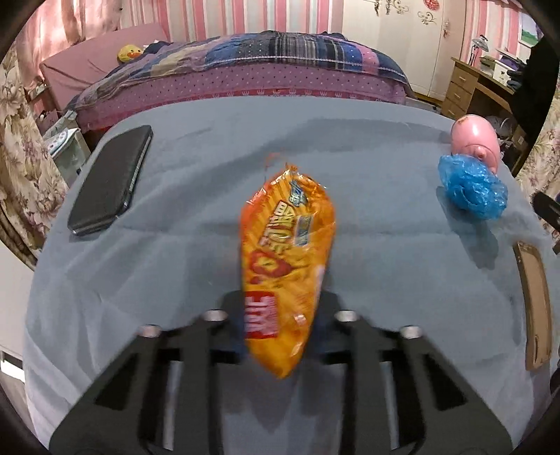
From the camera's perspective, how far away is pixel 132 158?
7.14 inches

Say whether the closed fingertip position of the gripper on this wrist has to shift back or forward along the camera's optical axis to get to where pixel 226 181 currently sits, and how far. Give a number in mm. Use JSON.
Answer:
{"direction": "forward", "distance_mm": 39}

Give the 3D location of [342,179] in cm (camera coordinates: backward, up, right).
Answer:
(-17.7, 3.7, 5.3)

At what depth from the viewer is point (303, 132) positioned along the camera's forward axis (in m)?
0.20

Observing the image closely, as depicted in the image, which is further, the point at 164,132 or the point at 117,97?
the point at 117,97

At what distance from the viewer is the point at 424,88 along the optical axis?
179.4cm

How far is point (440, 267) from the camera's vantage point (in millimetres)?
124

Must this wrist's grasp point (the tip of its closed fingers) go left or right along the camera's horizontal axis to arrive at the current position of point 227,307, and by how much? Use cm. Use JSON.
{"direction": "left", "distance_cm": 2.3}

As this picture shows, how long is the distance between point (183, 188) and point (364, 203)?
0.469 feet

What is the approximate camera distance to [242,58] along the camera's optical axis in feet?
2.56

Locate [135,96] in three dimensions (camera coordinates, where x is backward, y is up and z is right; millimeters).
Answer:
(-835, 695, -792)

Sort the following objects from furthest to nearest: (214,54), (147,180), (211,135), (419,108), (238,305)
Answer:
(419,108) > (214,54) > (211,135) > (147,180) > (238,305)

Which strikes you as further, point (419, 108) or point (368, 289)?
point (419, 108)

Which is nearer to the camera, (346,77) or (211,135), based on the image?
(211,135)

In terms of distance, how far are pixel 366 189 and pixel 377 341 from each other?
0.435 ft

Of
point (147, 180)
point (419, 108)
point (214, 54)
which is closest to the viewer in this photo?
point (147, 180)

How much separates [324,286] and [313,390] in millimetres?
61

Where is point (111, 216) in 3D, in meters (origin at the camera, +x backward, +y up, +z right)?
(-0.141, 0.005, -0.140)

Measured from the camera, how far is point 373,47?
61.34 inches

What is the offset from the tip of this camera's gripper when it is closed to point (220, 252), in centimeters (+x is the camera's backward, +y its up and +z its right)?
(-0.4, 1.6, -3.8)

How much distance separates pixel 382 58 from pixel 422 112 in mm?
831

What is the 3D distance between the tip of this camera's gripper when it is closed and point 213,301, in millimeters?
42

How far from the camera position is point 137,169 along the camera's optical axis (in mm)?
176

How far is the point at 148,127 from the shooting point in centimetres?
21.5

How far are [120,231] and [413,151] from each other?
30.2cm

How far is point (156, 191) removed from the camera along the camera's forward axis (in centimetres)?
15.4

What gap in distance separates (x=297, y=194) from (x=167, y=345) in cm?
10.6
